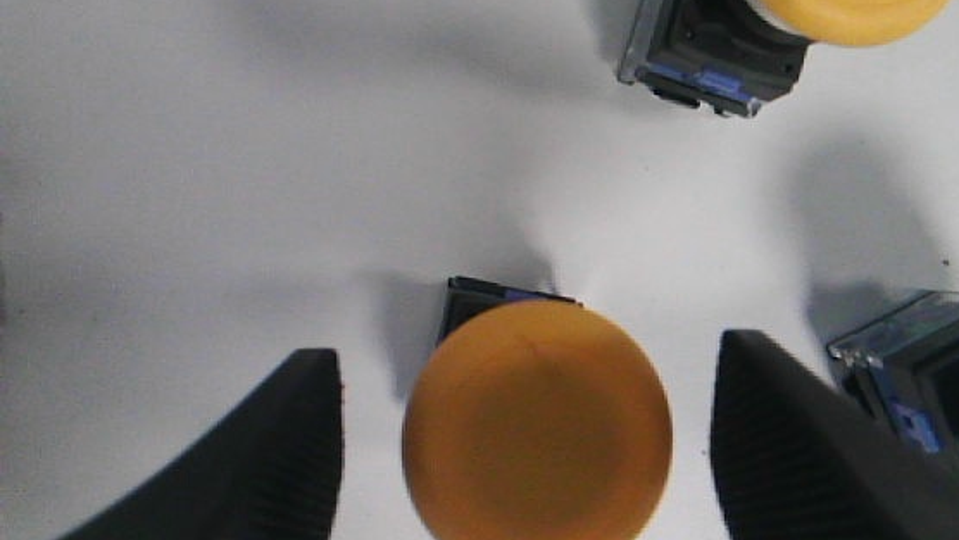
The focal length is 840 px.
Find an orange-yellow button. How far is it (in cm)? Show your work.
Position in the image: (535, 437)
Endpoints: (409, 397), (666, 483)
Size in pixels = √((666 − 409)² + (483 − 397)²) = 271 px
Physical size ≈ 4.0 cm
Distance from the camera = focal length × physical size ÷ size in pixels = 840 × 4.0 ÷ 271 = 12.4 cm
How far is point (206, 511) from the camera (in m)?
0.073
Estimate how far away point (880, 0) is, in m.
0.134
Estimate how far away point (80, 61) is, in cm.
19.3
